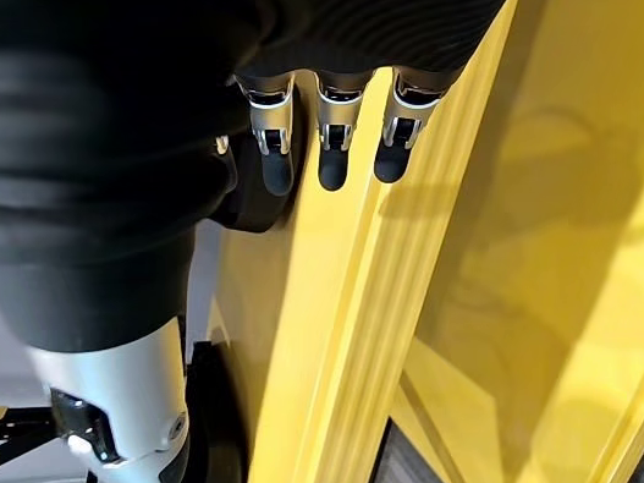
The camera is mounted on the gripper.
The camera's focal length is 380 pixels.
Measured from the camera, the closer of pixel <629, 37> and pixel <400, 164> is pixel <400, 164>.
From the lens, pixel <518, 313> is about 49.9 cm away.
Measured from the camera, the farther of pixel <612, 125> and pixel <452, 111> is pixel <612, 125>.
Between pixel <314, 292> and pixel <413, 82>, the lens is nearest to pixel <413, 82>.
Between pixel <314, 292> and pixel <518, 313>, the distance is 36.1 cm.
